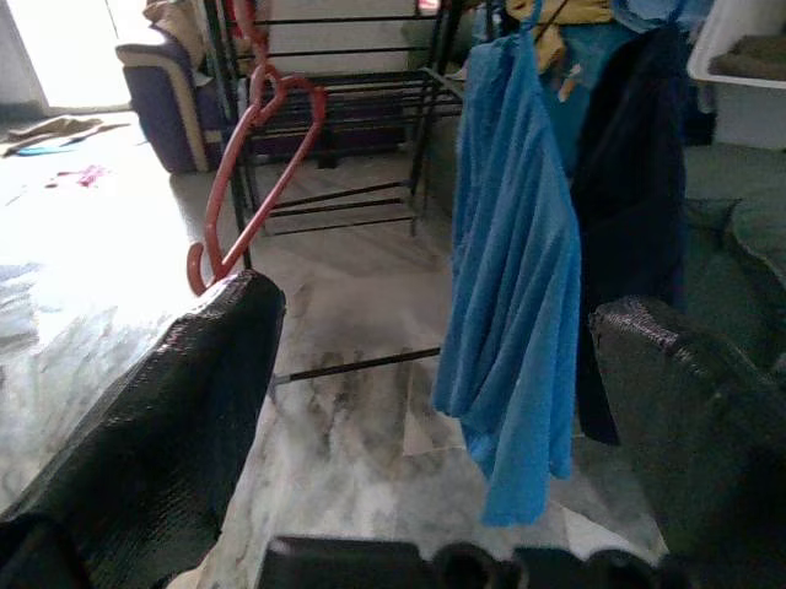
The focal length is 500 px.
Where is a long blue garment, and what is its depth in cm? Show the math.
Location: (506, 379)
Opposite edges: (497, 525), (522, 33)
Size in the image = √((522 − 497)² + (525 − 33)²) = 493 px
Physical size ≈ 50.2 cm
Distance = focal length × physical size / size in the image = 500 × 50.2 / 493 = 50.9 cm
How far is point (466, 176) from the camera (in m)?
0.596
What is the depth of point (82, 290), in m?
1.308
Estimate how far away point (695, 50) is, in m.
0.793
